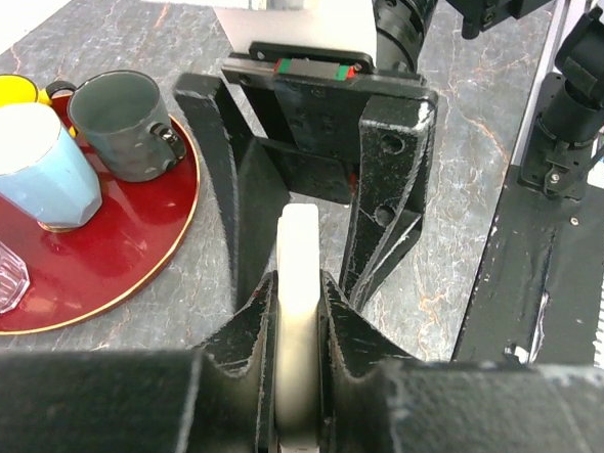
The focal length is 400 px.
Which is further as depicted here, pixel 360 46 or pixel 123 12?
pixel 123 12

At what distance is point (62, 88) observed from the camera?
427 mm

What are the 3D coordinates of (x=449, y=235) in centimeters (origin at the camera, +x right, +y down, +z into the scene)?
(15.6, 1.0, 42.1)

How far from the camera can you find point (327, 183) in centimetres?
21.3

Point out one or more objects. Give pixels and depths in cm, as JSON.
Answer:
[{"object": "phone", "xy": [299, 239], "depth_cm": 12.4}]

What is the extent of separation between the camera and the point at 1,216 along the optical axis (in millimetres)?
438

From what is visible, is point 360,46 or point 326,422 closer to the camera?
point 326,422

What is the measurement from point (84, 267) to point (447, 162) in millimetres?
414

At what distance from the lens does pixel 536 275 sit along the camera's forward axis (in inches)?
15.55

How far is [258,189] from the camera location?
198 mm

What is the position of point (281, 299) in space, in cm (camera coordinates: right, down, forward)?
(-0.6, 2.0, 11.2)

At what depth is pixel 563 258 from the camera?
402 mm

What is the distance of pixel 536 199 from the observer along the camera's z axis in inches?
17.29

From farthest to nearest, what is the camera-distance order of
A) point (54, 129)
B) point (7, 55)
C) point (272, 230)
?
point (7, 55)
point (54, 129)
point (272, 230)

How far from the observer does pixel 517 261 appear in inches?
15.88

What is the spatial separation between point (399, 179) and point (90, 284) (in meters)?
0.358

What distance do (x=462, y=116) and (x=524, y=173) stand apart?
0.361 ft

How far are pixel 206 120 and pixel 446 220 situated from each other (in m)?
0.333
